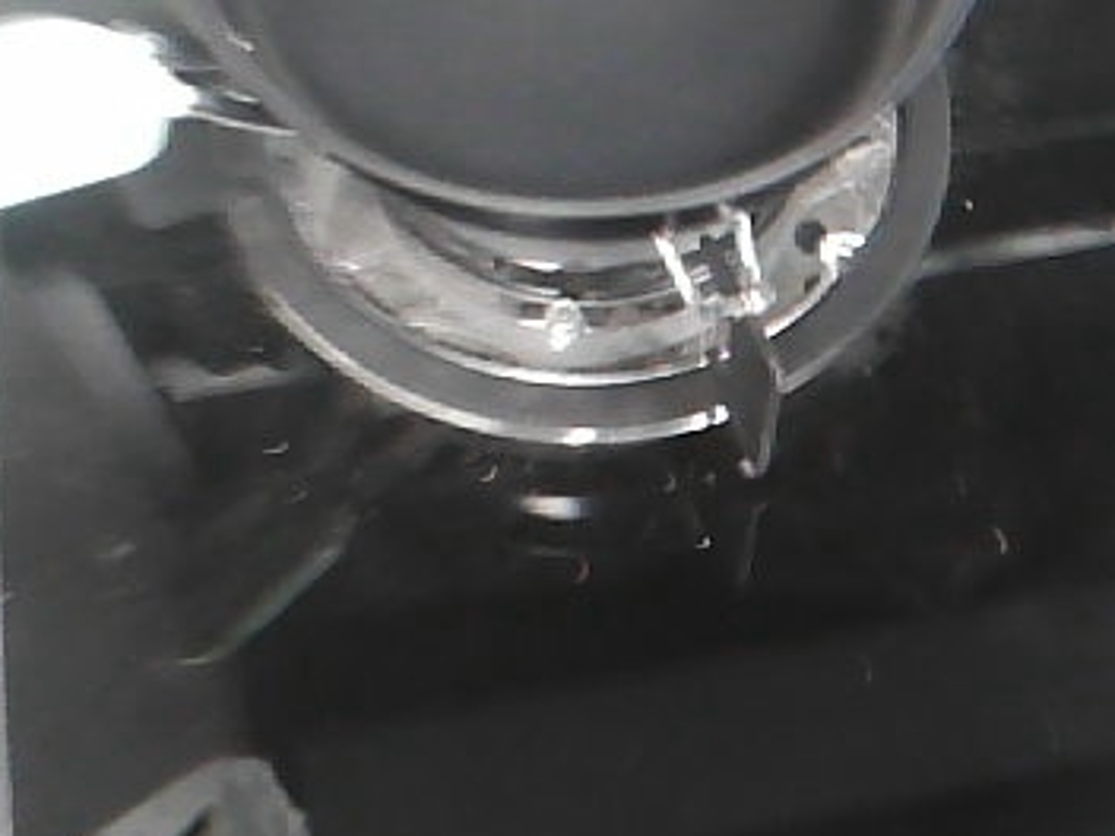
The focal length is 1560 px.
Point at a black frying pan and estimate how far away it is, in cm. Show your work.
Position in the image: (562, 33)
Edge pixels: (197, 31), (955, 31)
Size in pixels = 955 − 197 = 758 px
Real size ≈ 14.5 cm
Depth = focal length × real size / size in pixels = 1560 × 14.5 / 758 = 29.8 cm
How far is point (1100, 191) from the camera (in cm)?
40.0
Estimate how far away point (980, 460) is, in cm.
36.8
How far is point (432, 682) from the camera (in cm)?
33.7
